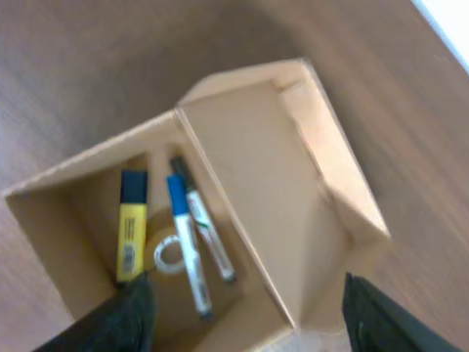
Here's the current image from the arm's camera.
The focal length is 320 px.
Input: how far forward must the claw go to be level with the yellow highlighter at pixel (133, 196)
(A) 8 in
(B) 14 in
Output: (A) 8 in
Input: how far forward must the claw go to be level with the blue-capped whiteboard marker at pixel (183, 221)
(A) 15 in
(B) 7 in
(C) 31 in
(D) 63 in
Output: (B) 7 in
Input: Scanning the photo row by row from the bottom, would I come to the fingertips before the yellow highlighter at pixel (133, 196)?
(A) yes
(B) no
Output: (A) yes
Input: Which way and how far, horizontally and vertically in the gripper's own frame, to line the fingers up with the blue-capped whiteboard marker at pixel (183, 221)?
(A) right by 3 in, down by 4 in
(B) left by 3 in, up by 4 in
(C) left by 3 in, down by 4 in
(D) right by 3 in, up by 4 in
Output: (C) left by 3 in, down by 4 in
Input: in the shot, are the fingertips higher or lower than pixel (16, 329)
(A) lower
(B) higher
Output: (B) higher
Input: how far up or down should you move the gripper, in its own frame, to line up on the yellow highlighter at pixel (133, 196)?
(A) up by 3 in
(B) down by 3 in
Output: (B) down by 3 in
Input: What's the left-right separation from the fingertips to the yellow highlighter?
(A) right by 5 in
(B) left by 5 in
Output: (B) left by 5 in
